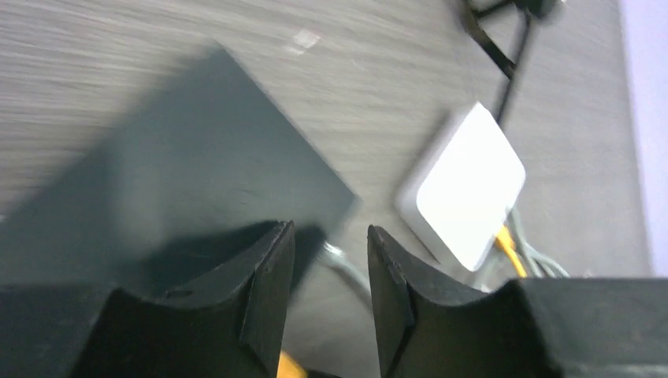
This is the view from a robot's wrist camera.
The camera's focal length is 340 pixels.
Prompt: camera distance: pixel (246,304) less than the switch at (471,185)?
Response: yes

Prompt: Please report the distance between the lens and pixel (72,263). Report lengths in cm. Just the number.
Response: 10.9

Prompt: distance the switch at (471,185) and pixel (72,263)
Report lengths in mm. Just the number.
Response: 223

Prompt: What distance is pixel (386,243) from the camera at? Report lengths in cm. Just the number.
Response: 11.3

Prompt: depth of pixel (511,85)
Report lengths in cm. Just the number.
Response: 27.1

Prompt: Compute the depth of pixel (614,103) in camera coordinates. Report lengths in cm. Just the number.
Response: 53.8

